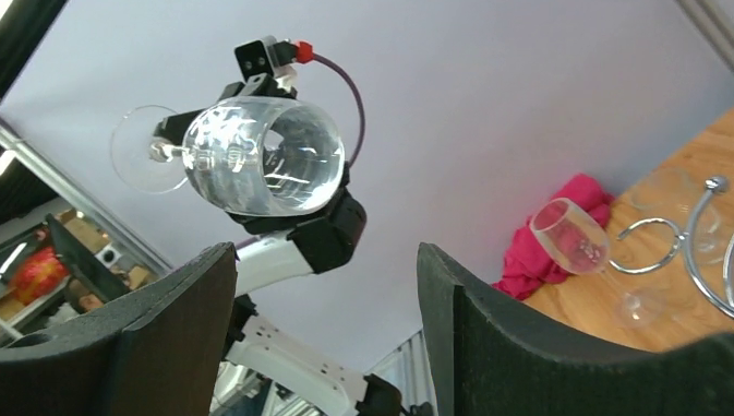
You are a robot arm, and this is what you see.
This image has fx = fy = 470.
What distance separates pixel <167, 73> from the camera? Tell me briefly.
Pixel <167, 73> has a depth from the camera of 832 millimeters.
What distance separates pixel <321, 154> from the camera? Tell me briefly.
Pixel <321, 154> has a depth from the camera of 242 millimeters.
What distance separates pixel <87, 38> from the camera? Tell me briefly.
Pixel <87, 38> has a depth from the camera of 815 millimeters.
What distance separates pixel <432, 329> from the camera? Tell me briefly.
Pixel <432, 329> has a depth from the camera of 124 millimeters.
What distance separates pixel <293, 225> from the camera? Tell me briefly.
Pixel <293, 225> has a depth from the camera of 521 millimeters.
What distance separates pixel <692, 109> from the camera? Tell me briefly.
Pixel <692, 109> has a depth from the camera of 823 millimeters.
